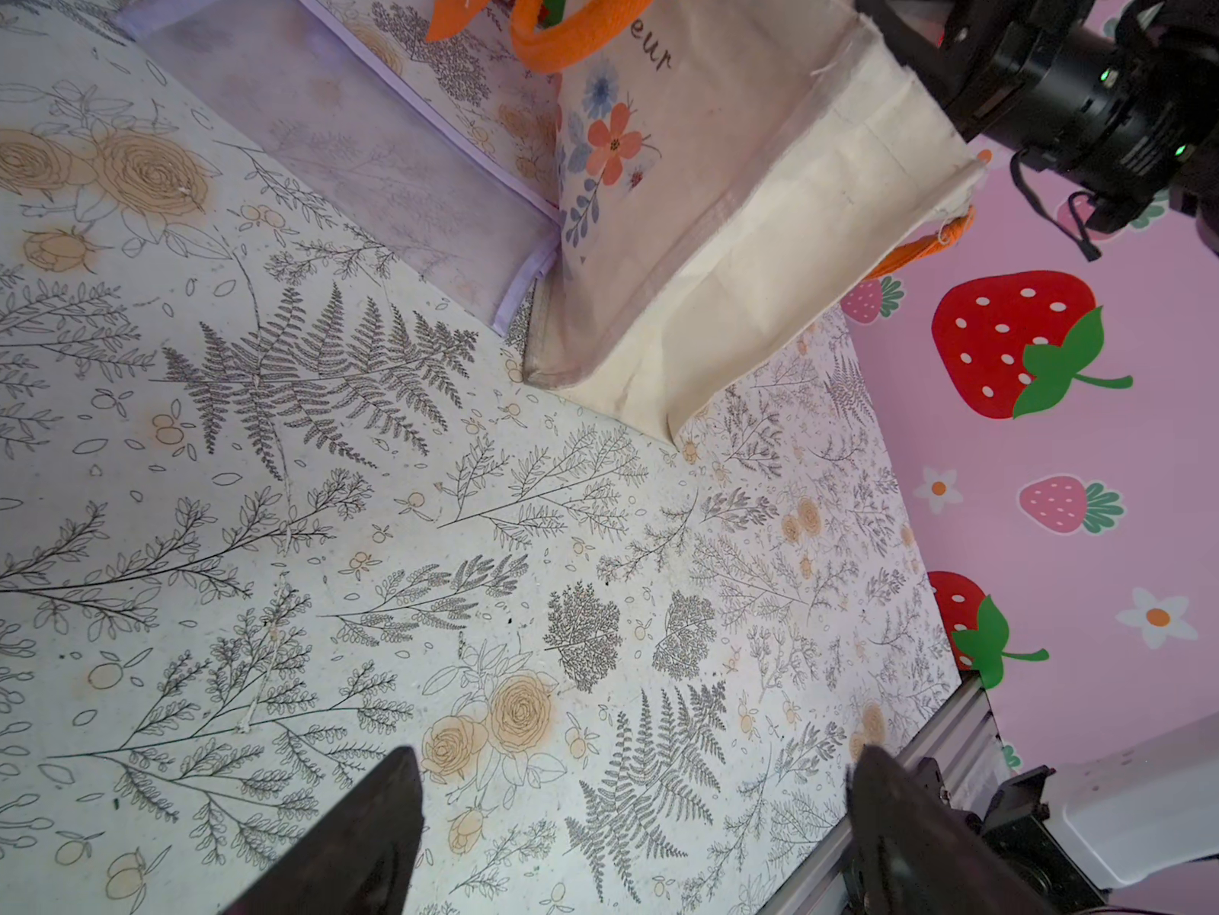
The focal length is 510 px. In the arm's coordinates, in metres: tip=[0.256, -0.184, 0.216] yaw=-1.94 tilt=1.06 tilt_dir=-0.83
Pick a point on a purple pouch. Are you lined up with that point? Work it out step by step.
Purple pouch: pixel (373, 151)
Going straight down, the gripper lands at: (376, 741)
Gap right in the picture ≈ -0.069 m
Gap up in the picture ≈ 0.320 m
Picture right, in the arm's axes = (cos(yaw), sin(yaw)) = (cos(-1.94), sin(-1.94)) = (-0.361, -0.933)
Picture up, in the arm's axes = (-sin(yaw), cos(yaw)) = (0.933, -0.361)
Move = gap right × picture right + gap up × picture up = -0.069 × (-0.361, -0.933) + 0.320 × (0.933, -0.361) = (0.323, -0.051) m
New position = tip + move = (0.256, -0.184) + (0.323, -0.051) = (0.579, -0.235) m
Distance to move = √(0.323² + (-0.051)²) = 0.327 m
Lined up (within 0.02 m)? 0.327 ≥ 0.02, so no
